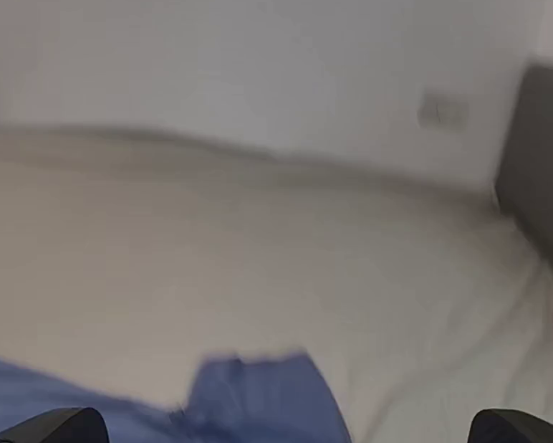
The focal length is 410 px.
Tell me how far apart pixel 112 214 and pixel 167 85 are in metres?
0.630

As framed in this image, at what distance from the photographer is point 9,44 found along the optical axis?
1.262 metres

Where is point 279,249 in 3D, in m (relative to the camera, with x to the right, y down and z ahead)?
(0.005, 0.057, 0.840)

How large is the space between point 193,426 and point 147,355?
0.457 ft

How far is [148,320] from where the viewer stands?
60.0 cm

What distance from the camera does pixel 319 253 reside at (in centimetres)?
84.2

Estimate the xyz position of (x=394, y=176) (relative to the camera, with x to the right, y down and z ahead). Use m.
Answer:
(0.409, -0.157, 1.370)

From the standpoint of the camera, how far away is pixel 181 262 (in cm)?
75.2

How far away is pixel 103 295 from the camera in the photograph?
0.632 metres

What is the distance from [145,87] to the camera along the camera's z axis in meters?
1.322

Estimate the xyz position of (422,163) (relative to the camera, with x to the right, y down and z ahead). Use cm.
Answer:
(51.2, -20.8, 136.5)

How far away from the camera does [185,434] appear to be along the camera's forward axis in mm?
424

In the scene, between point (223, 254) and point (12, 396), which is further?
point (223, 254)

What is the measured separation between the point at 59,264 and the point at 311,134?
3.045 ft

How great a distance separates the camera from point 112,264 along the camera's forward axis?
2.328 ft

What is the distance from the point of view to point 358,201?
43.88 inches

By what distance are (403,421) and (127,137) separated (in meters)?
1.260

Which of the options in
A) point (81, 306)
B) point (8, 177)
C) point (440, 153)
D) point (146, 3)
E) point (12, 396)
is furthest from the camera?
point (440, 153)

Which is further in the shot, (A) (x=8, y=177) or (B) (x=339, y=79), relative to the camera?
(B) (x=339, y=79)

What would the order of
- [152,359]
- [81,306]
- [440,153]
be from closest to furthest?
[152,359]
[81,306]
[440,153]

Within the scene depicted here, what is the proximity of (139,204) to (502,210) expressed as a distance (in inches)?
44.59

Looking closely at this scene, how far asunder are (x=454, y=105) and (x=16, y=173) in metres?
1.401

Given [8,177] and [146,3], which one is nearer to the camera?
[8,177]
